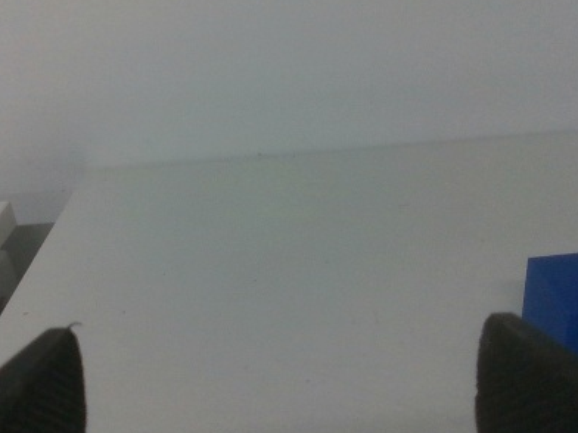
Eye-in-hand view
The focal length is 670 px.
the spot at (266, 432) camera range:
13 inches.
true distance the spot at (353, 273) to the spot at (95, 379):
7 inches.
farther of the spot at (276, 24) and the spot at (353, 273):
The spot at (276, 24).
the spot at (390, 67)/the spot at (95, 379) closer to camera:
The spot at (95, 379).
direct distance the spot at (471, 430)–the spot at (390, 67):
14 inches.
far object the spot at (471, 430) vs the spot at (513, 274):
The spot at (513, 274).
